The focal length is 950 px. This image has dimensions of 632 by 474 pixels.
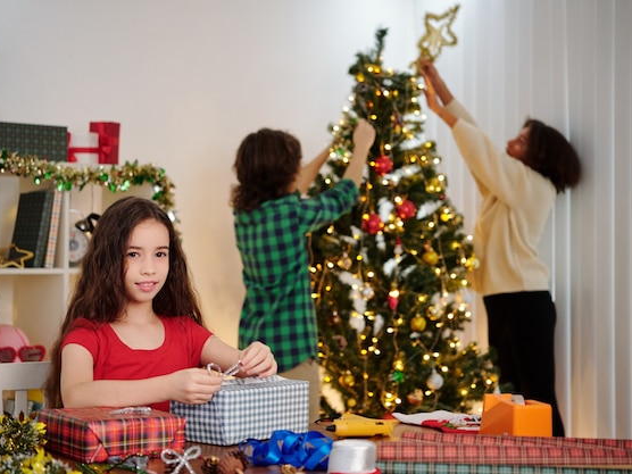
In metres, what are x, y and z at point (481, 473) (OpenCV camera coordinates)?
(0.21, 0.30, 1.21)

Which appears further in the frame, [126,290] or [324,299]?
[324,299]

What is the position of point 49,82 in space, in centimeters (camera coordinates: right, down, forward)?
(-121, -70, 429)

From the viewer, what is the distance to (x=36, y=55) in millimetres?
4257

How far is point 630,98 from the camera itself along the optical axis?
4104mm

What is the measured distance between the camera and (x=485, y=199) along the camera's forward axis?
4.53 metres

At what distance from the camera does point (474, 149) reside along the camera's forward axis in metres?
4.35

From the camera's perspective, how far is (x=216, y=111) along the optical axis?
190 inches

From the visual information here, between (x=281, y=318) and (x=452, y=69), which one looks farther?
(x=452, y=69)

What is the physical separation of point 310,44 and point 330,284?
166 centimetres

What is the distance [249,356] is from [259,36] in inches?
131

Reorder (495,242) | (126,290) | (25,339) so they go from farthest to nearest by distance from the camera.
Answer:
(495,242) → (25,339) → (126,290)

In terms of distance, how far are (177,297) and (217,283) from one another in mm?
2666

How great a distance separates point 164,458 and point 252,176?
2466 mm

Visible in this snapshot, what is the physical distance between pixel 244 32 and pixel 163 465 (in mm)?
3801

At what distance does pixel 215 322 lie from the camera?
4.83 meters

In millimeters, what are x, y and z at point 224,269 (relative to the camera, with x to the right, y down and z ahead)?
(-469, 169, 4873)

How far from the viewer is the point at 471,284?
449 centimetres

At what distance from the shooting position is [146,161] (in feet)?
15.1

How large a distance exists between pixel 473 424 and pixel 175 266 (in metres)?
0.77

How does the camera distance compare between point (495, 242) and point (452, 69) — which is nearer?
point (495, 242)

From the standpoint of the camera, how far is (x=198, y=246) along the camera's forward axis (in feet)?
15.6

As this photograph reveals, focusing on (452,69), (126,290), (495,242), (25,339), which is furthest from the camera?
(452,69)
